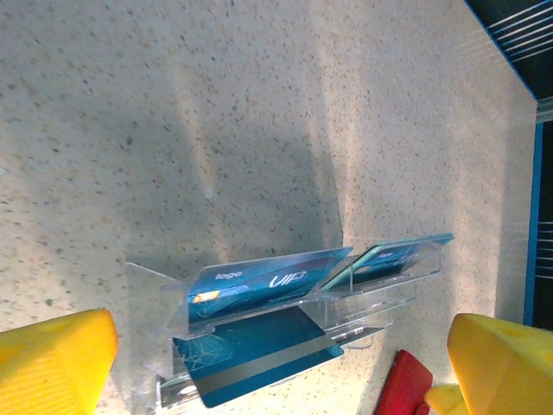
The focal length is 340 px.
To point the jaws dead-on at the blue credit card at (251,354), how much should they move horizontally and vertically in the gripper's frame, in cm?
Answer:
1.6 centimeters to the left; 7.5 centimeters down
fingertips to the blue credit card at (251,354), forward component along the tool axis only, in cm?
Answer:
approximately 5.3 centimeters
